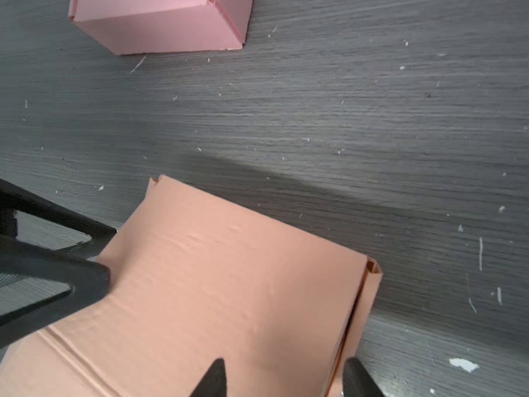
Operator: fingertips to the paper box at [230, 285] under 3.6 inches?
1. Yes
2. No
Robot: 1
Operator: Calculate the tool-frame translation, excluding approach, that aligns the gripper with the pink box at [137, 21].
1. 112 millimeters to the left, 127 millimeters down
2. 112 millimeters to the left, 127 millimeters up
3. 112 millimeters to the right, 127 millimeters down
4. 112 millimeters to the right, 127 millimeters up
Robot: 2
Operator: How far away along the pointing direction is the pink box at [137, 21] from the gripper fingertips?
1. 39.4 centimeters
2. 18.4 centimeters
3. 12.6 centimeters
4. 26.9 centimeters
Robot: 2
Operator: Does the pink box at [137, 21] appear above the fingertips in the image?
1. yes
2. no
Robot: 1
